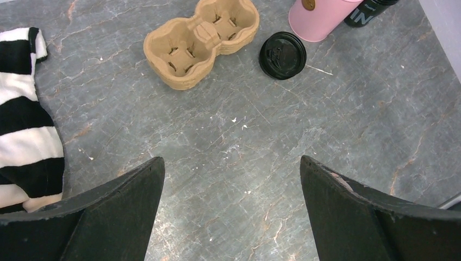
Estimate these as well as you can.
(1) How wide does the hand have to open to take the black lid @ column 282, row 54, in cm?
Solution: 10.0 cm or so.
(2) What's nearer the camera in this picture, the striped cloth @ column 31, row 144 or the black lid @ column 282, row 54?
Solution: That's the striped cloth.
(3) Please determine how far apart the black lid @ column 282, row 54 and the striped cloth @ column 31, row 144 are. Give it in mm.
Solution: Straight line: 464 mm.
